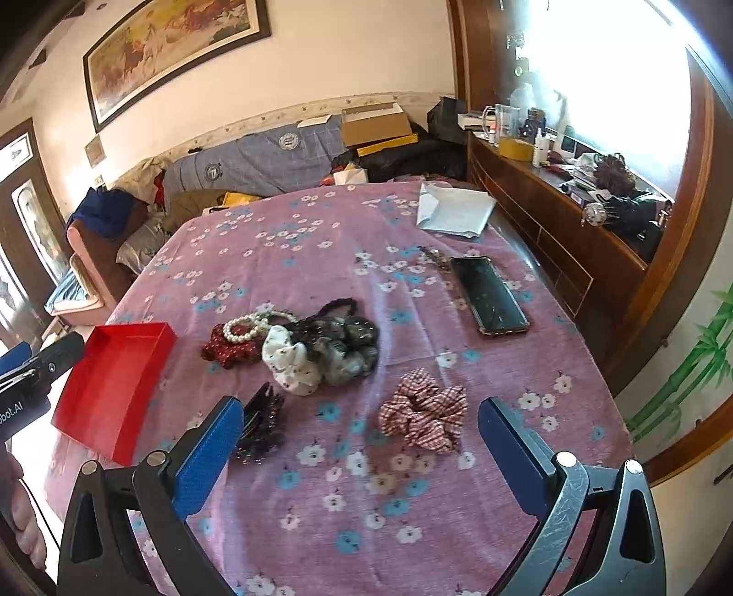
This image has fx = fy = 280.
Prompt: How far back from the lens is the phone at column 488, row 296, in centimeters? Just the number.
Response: 36.9

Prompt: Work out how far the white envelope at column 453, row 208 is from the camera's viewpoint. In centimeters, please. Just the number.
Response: 55.2

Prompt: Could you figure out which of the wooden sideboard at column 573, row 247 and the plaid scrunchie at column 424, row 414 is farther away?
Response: wooden sideboard

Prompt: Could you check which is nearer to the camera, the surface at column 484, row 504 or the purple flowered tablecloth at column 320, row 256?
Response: surface at column 484, row 504

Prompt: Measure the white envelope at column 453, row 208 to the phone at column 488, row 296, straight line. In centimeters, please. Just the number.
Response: 27.4

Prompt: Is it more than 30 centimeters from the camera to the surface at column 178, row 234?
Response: yep

